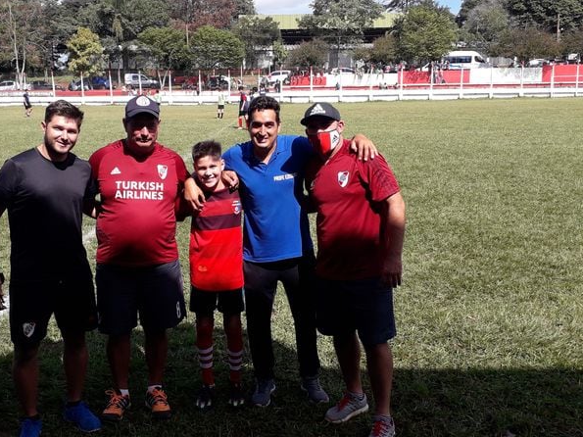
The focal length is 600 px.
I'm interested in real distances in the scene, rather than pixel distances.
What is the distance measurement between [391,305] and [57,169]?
76.6 inches

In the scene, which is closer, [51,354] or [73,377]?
[73,377]

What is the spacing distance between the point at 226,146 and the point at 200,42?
1919 inches

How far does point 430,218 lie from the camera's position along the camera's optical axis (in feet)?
27.1

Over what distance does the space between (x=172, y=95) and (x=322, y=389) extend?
43.4 m

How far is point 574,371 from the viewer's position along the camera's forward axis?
4.11 m

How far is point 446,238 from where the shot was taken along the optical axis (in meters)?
7.23

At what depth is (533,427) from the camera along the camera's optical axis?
3476 mm

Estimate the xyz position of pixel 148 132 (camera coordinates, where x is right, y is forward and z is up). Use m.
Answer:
(-0.80, 3.34, 0.48)

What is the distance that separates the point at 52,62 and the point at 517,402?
7605 cm

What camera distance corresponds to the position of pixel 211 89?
51.0m

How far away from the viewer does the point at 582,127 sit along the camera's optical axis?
19.3 m

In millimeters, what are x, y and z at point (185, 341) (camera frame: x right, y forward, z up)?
(-811, 4583, -942)

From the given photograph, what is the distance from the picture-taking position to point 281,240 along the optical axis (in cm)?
348

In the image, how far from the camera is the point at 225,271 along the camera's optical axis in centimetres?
350

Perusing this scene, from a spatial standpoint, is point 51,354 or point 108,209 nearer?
point 108,209

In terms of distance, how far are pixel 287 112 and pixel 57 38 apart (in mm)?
51260

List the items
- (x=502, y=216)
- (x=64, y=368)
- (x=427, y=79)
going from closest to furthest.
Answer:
1. (x=64, y=368)
2. (x=502, y=216)
3. (x=427, y=79)

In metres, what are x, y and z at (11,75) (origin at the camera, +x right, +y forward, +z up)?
(-27.70, 58.09, 14.11)

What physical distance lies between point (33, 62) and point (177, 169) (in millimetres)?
69219

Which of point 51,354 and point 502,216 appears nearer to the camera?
point 51,354

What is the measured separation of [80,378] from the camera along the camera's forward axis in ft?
11.3

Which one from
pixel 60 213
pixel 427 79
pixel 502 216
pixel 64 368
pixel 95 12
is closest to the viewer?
pixel 60 213
